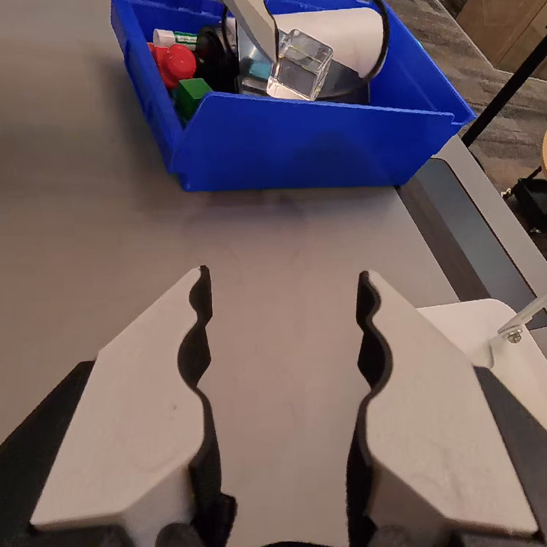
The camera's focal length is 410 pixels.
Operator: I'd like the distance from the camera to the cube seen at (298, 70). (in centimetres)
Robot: 34.1 centimetres
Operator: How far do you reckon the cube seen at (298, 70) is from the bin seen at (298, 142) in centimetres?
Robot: 5.2 centimetres
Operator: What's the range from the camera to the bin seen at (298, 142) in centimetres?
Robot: 36.0 centimetres
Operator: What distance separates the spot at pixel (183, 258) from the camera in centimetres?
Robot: 33.0 centimetres
